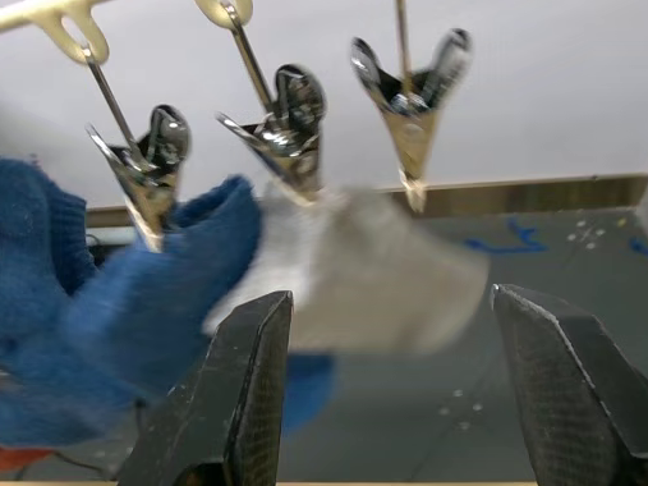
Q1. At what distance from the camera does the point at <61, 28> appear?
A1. 21.8 cm

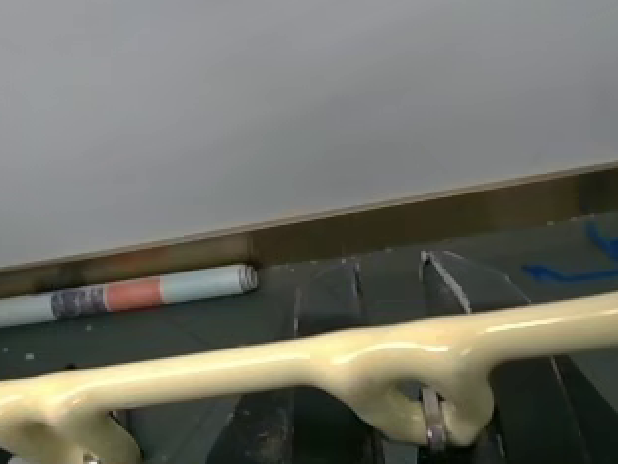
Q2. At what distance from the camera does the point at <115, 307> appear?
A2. 115.9 cm

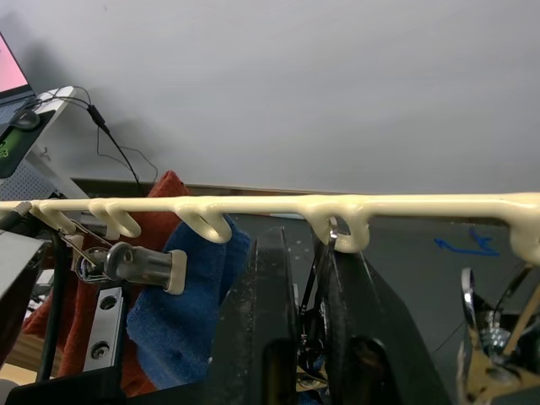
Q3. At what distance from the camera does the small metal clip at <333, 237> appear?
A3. 7.8 cm

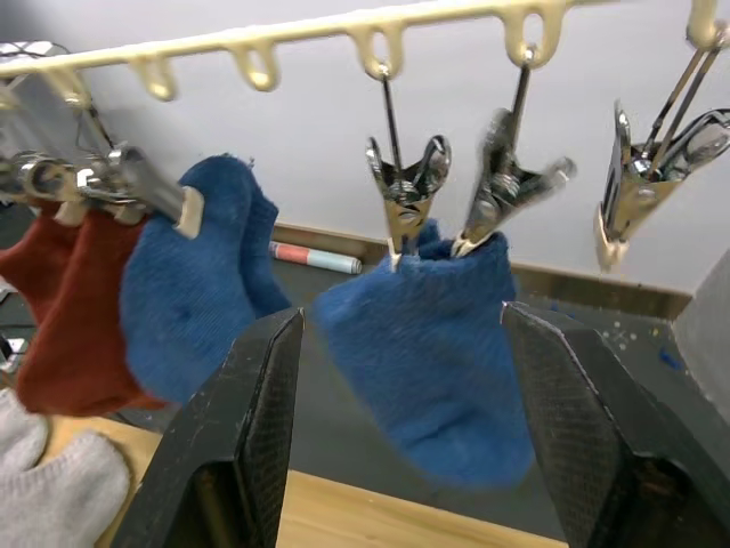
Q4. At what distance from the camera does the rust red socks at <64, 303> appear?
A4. 21.1 cm

